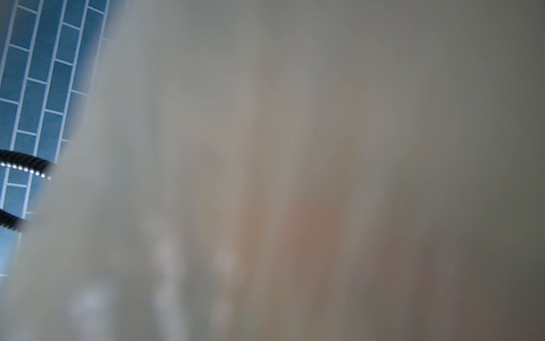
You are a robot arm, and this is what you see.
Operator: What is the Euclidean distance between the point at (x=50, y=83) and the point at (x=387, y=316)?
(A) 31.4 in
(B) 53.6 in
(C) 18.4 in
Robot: A
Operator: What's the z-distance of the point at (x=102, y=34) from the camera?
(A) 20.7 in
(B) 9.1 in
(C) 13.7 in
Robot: A
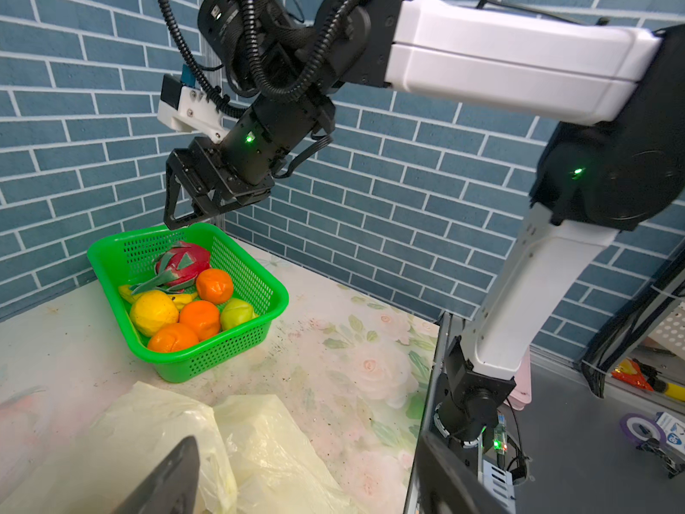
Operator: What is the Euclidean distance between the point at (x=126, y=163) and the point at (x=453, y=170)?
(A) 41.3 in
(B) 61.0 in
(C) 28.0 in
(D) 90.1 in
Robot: C
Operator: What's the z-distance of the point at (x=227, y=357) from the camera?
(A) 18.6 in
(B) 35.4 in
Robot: A
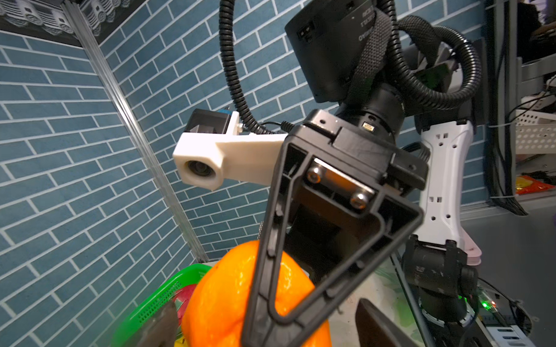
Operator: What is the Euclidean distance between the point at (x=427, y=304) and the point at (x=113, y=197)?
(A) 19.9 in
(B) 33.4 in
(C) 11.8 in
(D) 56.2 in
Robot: B
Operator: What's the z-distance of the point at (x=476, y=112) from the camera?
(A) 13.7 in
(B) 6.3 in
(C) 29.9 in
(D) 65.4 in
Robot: A
